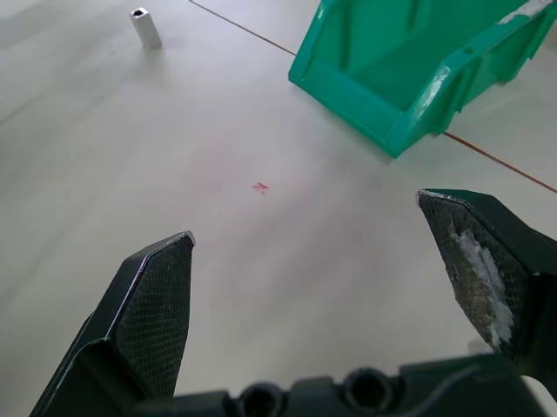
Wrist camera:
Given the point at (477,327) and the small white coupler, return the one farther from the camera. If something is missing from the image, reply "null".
Looks like the small white coupler.
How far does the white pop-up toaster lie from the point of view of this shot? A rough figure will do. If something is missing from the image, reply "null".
null
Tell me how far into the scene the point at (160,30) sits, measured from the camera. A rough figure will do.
The depth is 38 cm.
